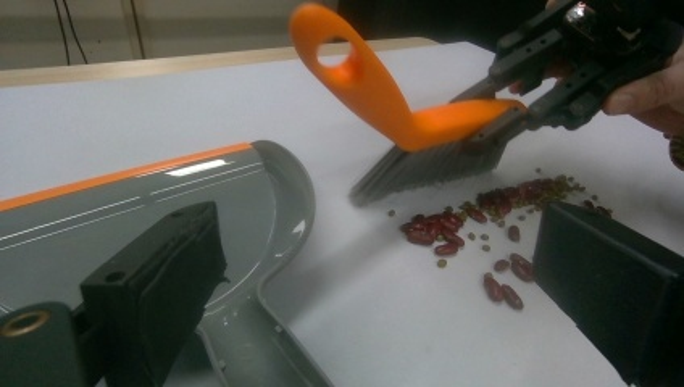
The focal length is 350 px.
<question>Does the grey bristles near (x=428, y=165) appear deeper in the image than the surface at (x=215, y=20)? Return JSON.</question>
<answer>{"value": false}</answer>
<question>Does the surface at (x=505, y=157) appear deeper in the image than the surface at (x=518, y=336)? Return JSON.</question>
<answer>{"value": true}</answer>
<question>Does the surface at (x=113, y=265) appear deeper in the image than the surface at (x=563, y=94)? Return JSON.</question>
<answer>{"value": false}</answer>
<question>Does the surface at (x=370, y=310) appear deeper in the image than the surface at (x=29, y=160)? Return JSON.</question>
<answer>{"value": false}</answer>
